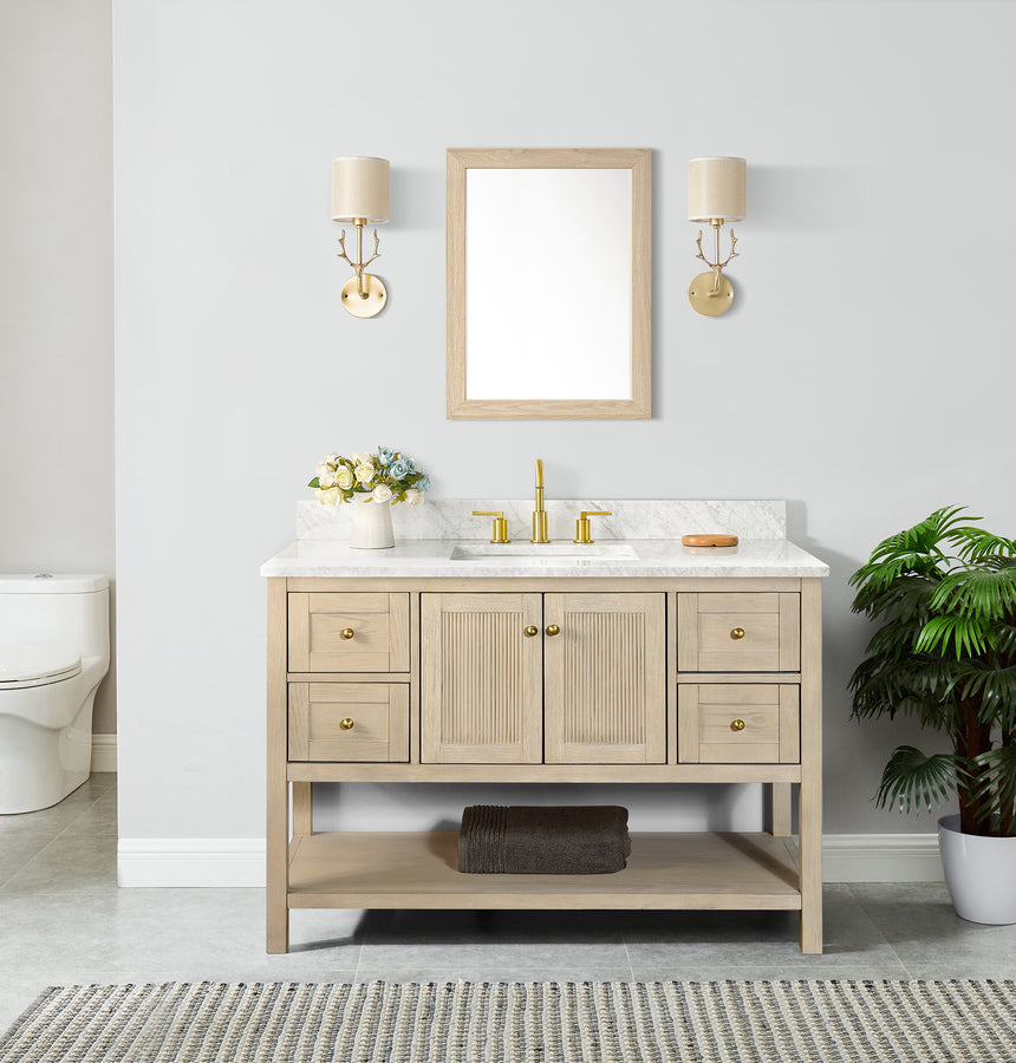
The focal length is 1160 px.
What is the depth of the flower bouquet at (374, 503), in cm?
277.9
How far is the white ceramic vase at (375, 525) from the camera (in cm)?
277.9
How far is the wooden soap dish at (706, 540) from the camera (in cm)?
279.1
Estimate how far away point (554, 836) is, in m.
2.64
